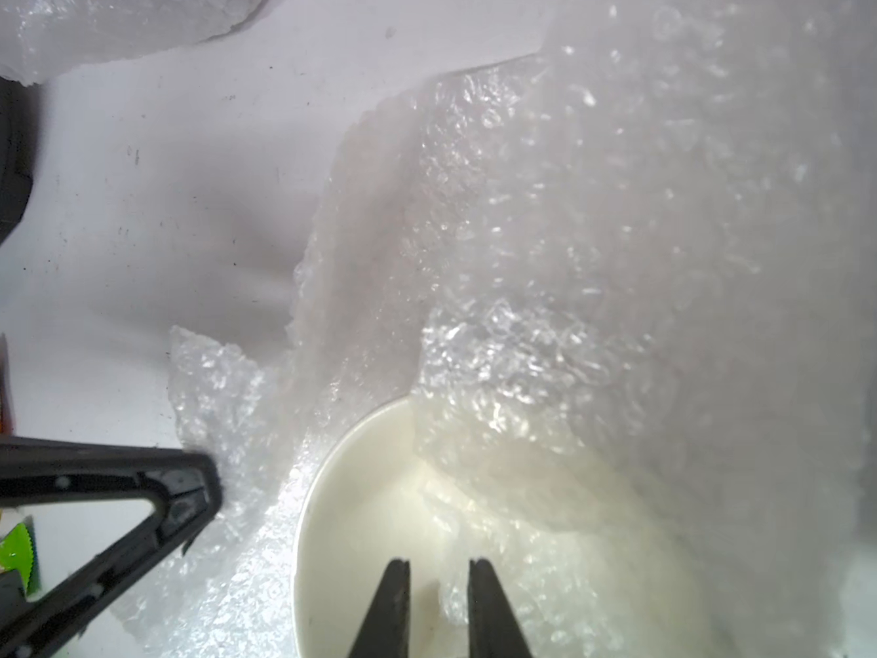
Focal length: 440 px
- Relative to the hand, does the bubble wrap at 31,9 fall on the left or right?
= left
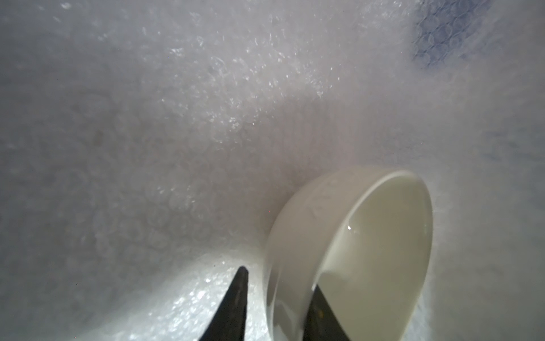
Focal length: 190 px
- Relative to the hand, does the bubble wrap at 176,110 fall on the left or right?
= left
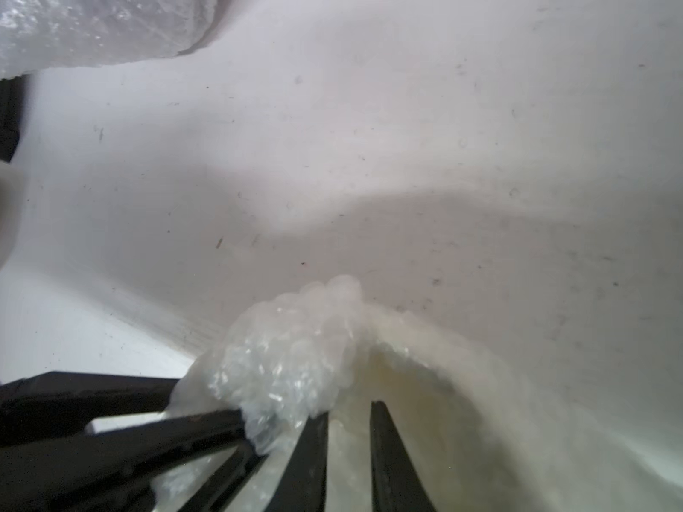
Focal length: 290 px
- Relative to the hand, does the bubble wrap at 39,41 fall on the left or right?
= left
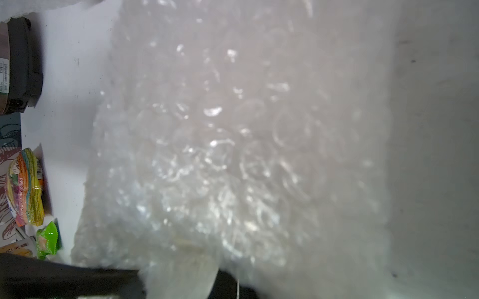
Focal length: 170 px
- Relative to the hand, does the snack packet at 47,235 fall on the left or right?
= left
